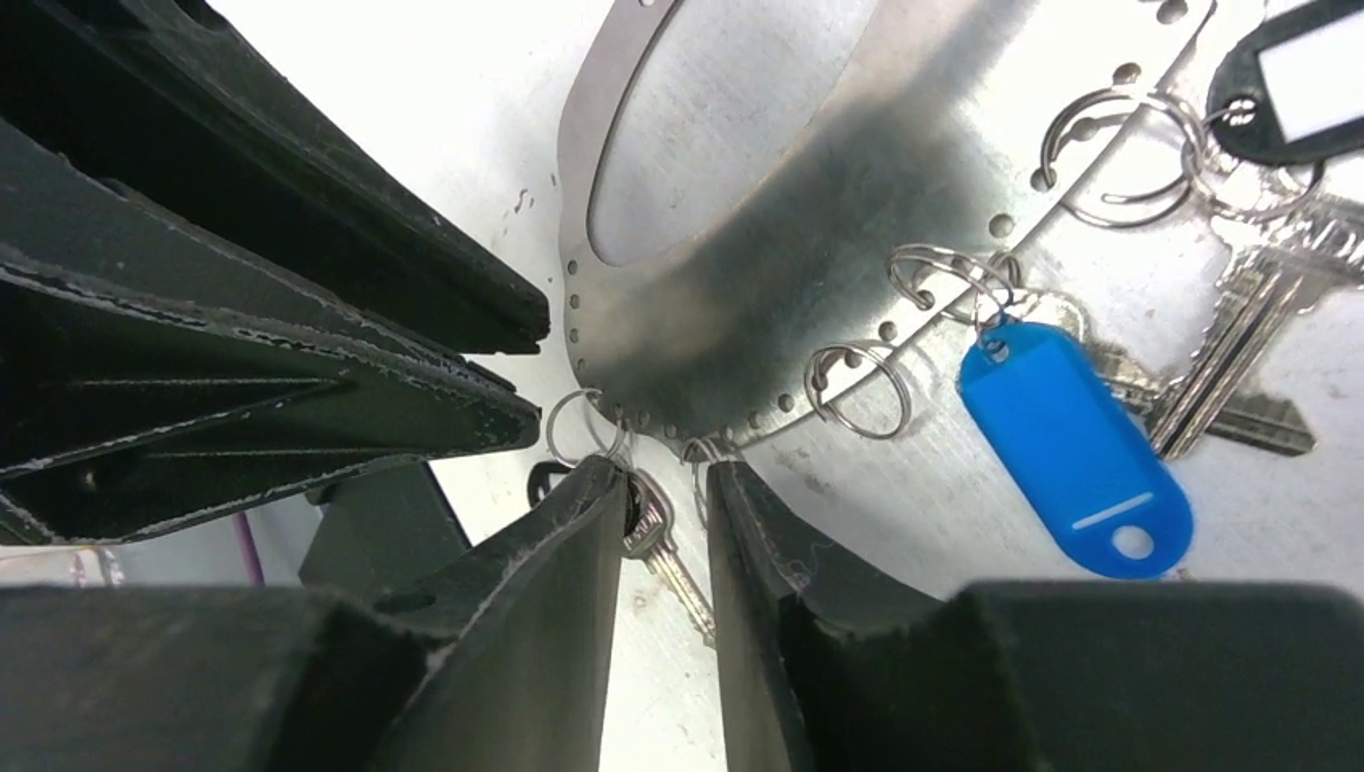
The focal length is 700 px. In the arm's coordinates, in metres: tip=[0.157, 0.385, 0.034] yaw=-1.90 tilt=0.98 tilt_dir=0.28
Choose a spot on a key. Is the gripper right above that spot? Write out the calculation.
Key: at (1257, 422)
Going straight down, the gripper lands at: (739, 448)
Offset right in the image ≈ 0.098 m
Offset up in the image ≈ 0.017 m
Image right, in the arm's axes = (cos(yaw), sin(yaw)) = (cos(-1.90), sin(-1.90)) = (-0.323, -0.946)
Image up, in the arm's axes = (-sin(yaw), cos(yaw)) = (0.946, -0.323)
Move = offset right * image right + offset up * image up = 0.098 * (-0.323, -0.946) + 0.017 * (0.946, -0.323) = (-0.016, -0.098) m
Goal = tip + move = (0.157, 0.385) + (-0.016, -0.098) = (0.141, 0.287) m
Distance to move = sqrt((-0.016)^2 + (-0.098)^2) = 0.099 m
Lined up (within 0.02 m)? 0.099 >= 0.02, so no
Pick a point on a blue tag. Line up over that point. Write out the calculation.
Blue tag: at (1067, 441)
Going straight down, the gripper lands at: (739, 448)
Offset right in the image ≈ 0.072 m
Offset up in the image ≈ 0.012 m
Image right, in the arm's axes = (cos(yaw), sin(yaw)) = (cos(-1.90), sin(-1.90)) = (-0.323, -0.946)
Image up, in the arm's axes = (-sin(yaw), cos(yaw)) = (0.946, -0.323)
Move = offset right * image right + offset up * image up = 0.072 * (-0.323, -0.946) + 0.012 * (0.946, -0.323) = (-0.012, -0.072) m
Goal = tip + move = (0.157, 0.385) + (-0.012, -0.072) = (0.145, 0.313) m
Distance to move = sqrt((-0.012)^2 + (-0.072)^2) = 0.073 m
Lined up to begin with (within 0.02 m)? 0.073 >= 0.02, so no
